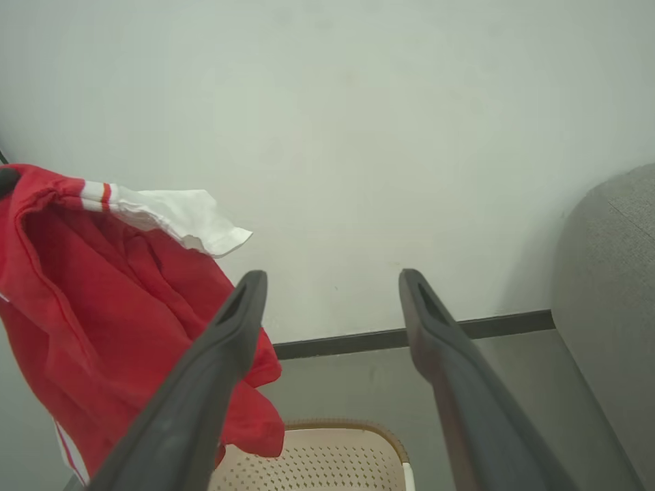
Input: which of the surface at <495, 112> and the surface at <522, 275> does the camera see from farther away
Output: The surface at <522, 275>
Input: The surface at <522, 97> nearer to the lens than the surface at <30, 50>?
Output: Yes
Input: Distance of the surface at <4, 419> relative to the surface at <522, 97>? No need to be exact.
Output: 96 centimeters
Input: Along the camera's depth axis, how much farther is the surface at <4, 419> than the surface at <340, 37>? No need to be exact.
Output: 9 centimeters
